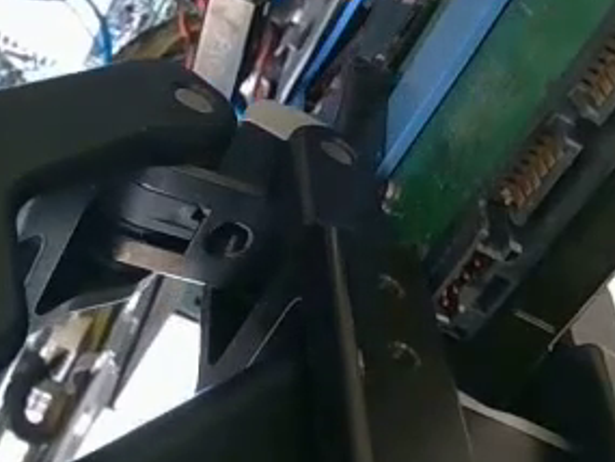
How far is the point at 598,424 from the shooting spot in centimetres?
9.2

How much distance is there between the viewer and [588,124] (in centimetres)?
9.6

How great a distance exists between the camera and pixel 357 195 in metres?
0.11

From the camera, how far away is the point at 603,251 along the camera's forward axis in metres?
0.10

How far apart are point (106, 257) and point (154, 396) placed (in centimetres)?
15.5

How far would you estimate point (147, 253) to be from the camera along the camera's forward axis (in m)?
0.11

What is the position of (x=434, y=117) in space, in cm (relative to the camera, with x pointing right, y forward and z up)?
(2.0, 13.0, 1.7)

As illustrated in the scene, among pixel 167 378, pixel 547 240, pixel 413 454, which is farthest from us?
pixel 167 378

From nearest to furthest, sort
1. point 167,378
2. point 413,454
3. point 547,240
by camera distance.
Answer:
point 413,454, point 547,240, point 167,378

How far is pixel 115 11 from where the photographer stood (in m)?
0.34

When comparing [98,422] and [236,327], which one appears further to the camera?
[98,422]

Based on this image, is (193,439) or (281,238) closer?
(193,439)

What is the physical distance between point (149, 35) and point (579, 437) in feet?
0.75

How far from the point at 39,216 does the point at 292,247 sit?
0.092 ft

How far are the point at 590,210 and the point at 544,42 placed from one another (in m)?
0.02

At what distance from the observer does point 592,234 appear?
10.0cm

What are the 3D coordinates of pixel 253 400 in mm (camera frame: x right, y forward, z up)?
(-5, 82, -16)

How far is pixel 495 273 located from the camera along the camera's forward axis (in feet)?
0.35

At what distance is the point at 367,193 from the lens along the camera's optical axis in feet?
0.36

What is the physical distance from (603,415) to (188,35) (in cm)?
22.2

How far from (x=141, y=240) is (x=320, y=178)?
0.02 m

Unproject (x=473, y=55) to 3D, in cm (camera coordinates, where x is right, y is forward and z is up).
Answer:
(2.5, 12.4, 2.6)

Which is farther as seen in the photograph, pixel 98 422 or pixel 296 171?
pixel 98 422
